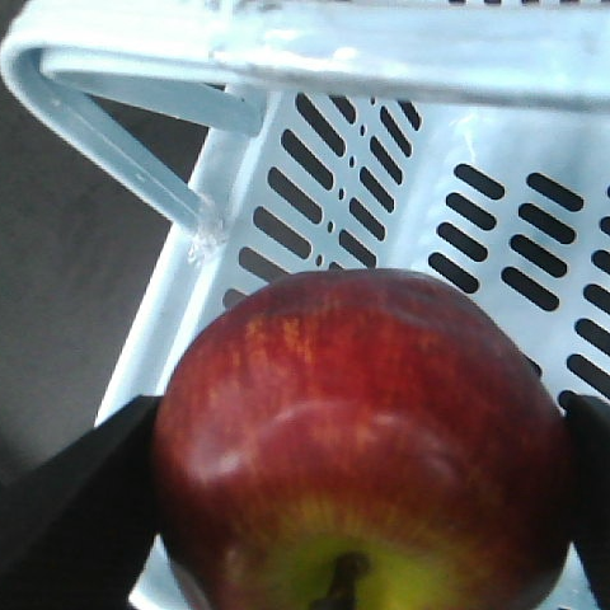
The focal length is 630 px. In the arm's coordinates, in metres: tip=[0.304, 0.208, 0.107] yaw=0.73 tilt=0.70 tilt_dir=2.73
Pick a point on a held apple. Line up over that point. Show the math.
Held apple: pixel (361, 439)
Where the gripper would land: (367, 446)
Gap right in the image ≈ 0.006 m
Gap up in the image ≈ 0.002 m
Image right, in the arm's axes = (cos(yaw), sin(yaw)) = (cos(0.73), sin(0.73)) = (0.745, 0.667)
Image up, in the arm's axes = (-sin(yaw), cos(yaw)) = (-0.667, 0.745)
Move = gap right × image right + gap up × image up = 0.006 × (0.745, 0.667) + 0.002 × (-0.667, 0.745) = (0.003, 0.005) m
New position = tip + move = (0.304, 0.208) + (0.003, 0.005) = (0.307, 0.213) m
Length of the move = √(0.003² + 0.005²) = 0.006 m
Already lined up (within 0.02 m)? 0.006 < 0.02, so yes
